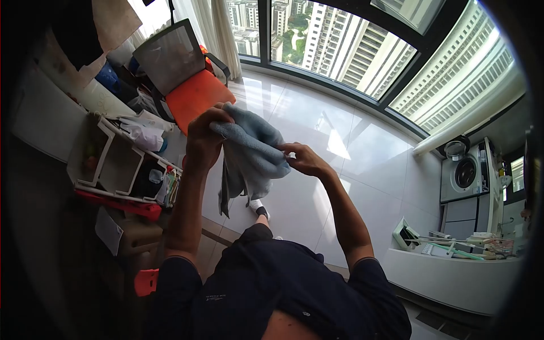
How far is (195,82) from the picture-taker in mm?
1179

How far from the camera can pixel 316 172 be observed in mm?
416

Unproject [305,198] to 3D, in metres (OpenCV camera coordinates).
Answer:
(0.233, 0.204, 1.216)

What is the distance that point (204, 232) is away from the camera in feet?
4.160

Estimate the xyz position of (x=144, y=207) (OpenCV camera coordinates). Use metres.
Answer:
(-0.871, 0.255, 0.932)

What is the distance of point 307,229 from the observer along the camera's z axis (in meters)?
1.251

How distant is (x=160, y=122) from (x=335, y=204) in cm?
102.8

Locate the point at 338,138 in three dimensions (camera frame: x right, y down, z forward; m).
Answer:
(0.618, -0.289, 1.540)

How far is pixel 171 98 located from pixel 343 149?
1.573 metres

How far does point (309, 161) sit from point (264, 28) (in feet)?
4.557

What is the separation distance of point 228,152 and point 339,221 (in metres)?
0.317

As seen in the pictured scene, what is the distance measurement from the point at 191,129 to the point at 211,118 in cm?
4.3

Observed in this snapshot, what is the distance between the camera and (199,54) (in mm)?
1018

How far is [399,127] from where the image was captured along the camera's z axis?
1.473 m

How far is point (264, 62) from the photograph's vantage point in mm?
1523

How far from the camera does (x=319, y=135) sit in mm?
2284

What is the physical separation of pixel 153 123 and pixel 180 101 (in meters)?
0.435

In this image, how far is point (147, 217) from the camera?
94.4 cm
